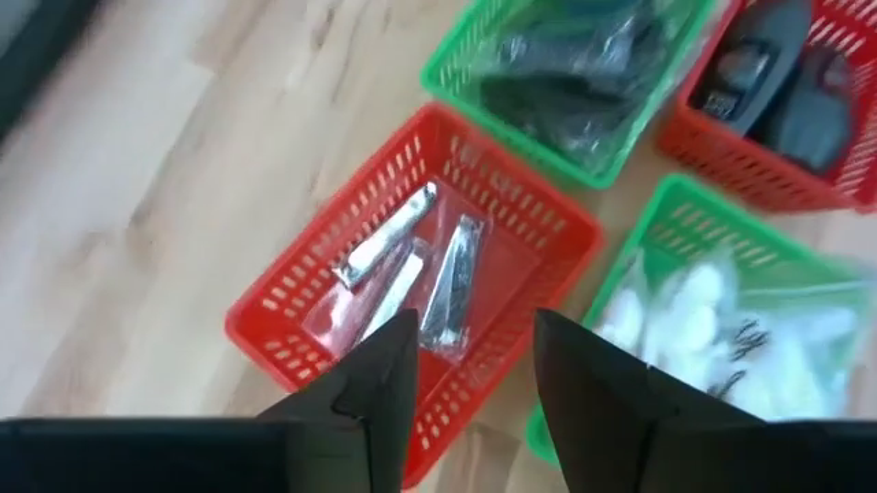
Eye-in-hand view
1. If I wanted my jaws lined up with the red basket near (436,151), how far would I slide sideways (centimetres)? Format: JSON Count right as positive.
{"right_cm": -1.3}
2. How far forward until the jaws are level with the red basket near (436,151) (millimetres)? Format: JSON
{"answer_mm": 161}
